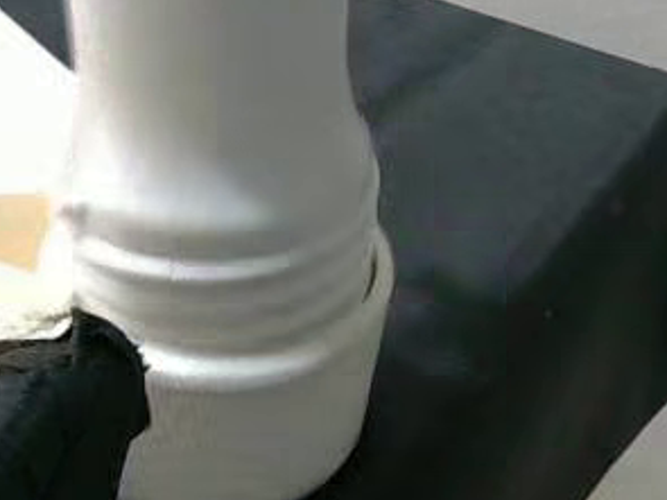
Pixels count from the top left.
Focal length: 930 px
Prompt: Which is closer to where the photo was taken from, point (548, 229) or point (98, 98)? Return JSON.
Response: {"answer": "point (98, 98)"}

Prompt: camera distance: point (442, 401) less than point (161, 295)? Return JSON.
Response: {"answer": false}

Prompt: Do you think point (175, 326) or point (645, 19) is closer to the camera? Return JSON.
Response: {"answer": "point (175, 326)"}

Prompt: Point (462, 236) — depth? Give it in cm. Return JSON.
Response: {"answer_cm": 25.6}

Prompt: Checking: how far is point (548, 229) from point (462, 236)? Give it in cm. Return JSON.
Response: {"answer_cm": 2.7}

